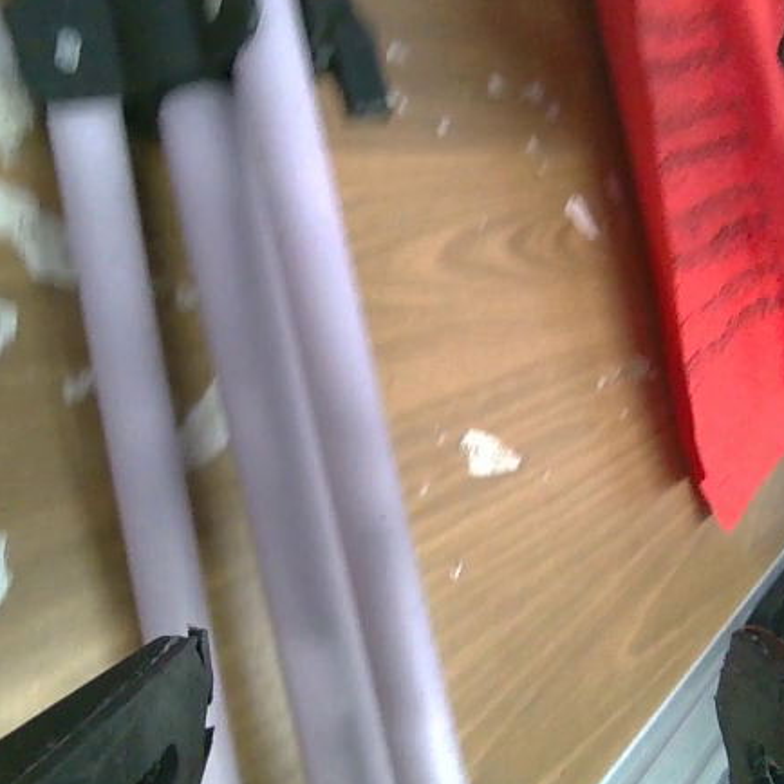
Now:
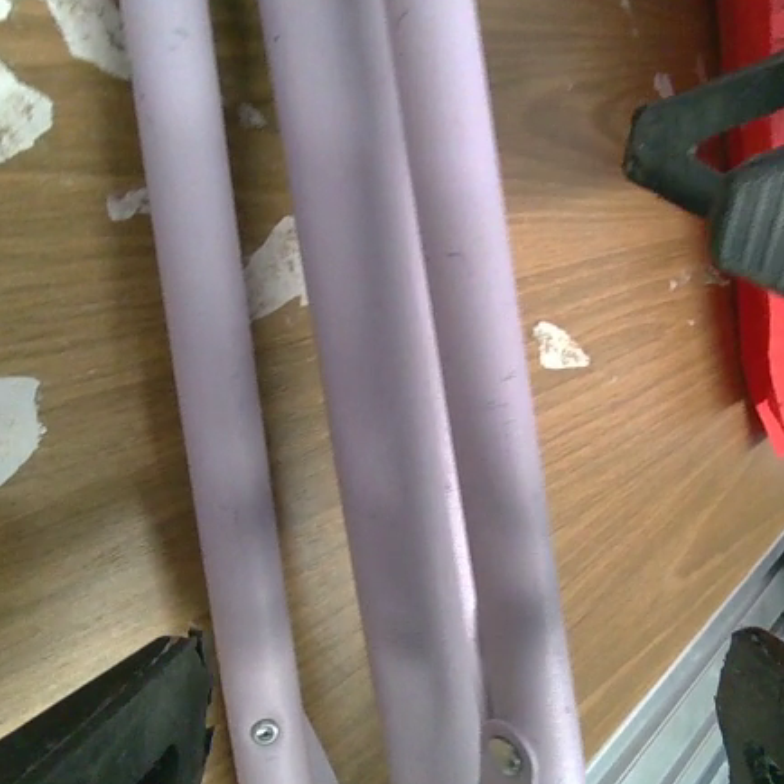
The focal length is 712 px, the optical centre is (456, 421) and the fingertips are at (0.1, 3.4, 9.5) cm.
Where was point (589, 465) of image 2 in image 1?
[527, 557]
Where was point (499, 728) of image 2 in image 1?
out of view
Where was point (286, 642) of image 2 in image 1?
[228, 745]
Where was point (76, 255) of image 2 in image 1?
[38, 433]
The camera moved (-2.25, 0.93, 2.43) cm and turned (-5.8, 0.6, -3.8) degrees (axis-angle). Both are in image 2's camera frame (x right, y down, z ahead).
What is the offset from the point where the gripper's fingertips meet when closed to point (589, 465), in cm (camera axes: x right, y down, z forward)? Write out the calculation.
In image 1: (527, 557)
Lens distortion: small
Corrected for the turn = (527, 557) rotated by (5.8, -0.6, 3.8) degrees = (512, 487)
Shift in x = 512 - 589 = -77 px
Pixels from centre = 512 - 456 = 56 px
Depth = (focal length · move right - pixels from centre · move ahead) / shift = (712 · (-2.25) - 56 · 2.43) / (-77) = (-1602 - 136.08) / (-77) = -1738.08 / (-77) = 22.6 cm
Right of the camera = (x - centre x) · depth / focal length = (589 - 456) · 22.6 / 712 = 4.2 cm
Down from the camera = (y - centre y) · depth / focal length = (465 - 421) · 22.6 / 712 = 1.4 cm
From the fingertips = (right, down, depth) - fingertips = (4.2, 1.4, 22.6) - (0.1, 3.4, 9.5) = (4.1, -2.0, 13.1) cm
If I closed now, would that point be between the fingertips? no
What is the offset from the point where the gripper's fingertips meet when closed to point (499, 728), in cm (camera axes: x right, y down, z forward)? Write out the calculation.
In image 1: out of view, so can't triangulate
Depth by eye ≈ 10.5 cm
Right of the camera = (x - centre x) · depth / focal length = (499 - 456) · 10.5 / 712 = 0.6 cm
Down from the camera = (y - centre y) · depth / focal length = (728 - 421) · 10.5 / 712 = 4.5 cm
From the fingertips = (right, down, depth) - fingertips = (0.6, 4.5, 10.5) - (0.1, 3.4, 9.5) = (0.5, 1.1, 1.0) cm
If I closed now, would that point be between the fingertips? maybe
